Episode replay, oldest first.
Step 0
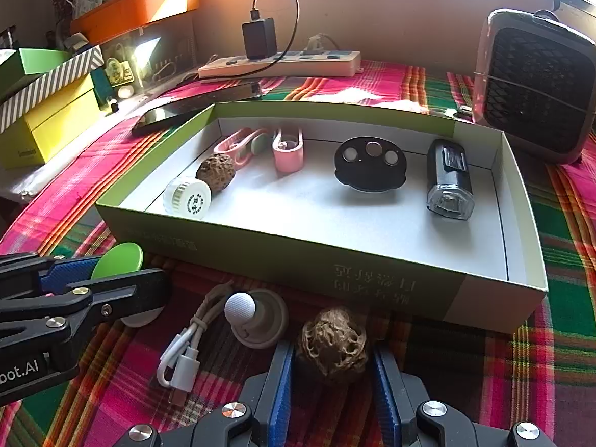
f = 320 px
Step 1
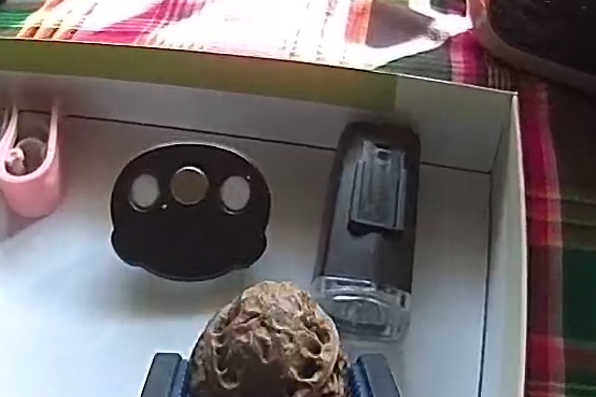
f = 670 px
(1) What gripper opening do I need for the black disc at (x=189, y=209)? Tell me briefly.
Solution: Around 1.8 inches, I'd say.
